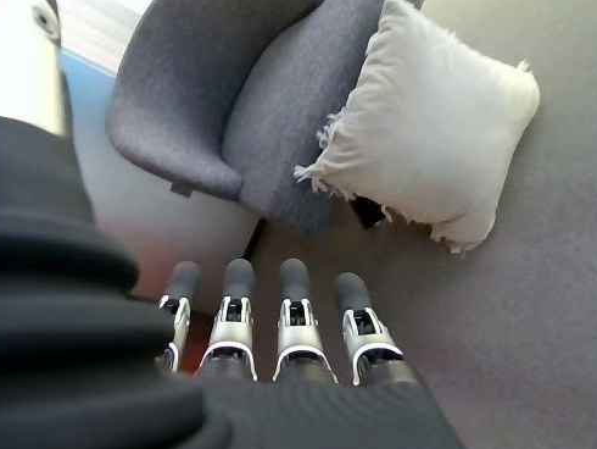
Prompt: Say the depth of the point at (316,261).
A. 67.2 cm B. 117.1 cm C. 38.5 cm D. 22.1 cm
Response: B. 117.1 cm

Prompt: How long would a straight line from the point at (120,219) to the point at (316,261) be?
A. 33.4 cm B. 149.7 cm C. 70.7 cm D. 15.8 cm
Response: C. 70.7 cm

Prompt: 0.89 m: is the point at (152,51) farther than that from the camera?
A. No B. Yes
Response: B. Yes

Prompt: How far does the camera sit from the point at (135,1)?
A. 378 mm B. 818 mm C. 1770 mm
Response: C. 1770 mm

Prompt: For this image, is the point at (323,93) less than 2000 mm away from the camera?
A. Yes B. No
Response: A. Yes

